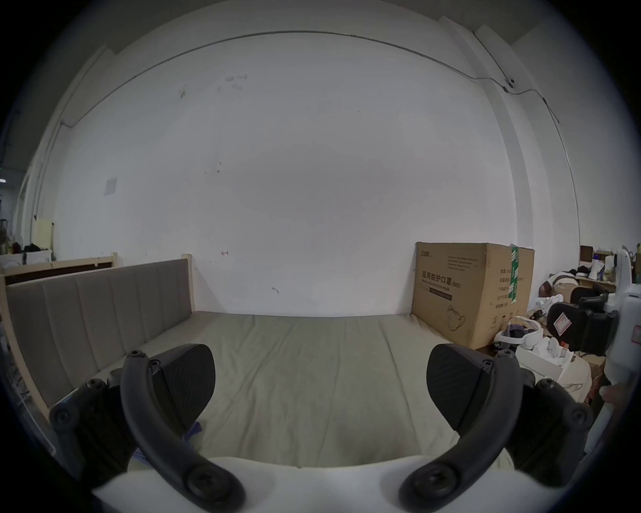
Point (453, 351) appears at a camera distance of 2.5 inches.
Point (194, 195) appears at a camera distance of 42.2 inches.
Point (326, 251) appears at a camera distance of 45.9 inches.
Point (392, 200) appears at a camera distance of 46.5 inches.
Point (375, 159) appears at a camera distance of 45.5 inches.
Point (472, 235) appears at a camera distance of 49.4 inches.
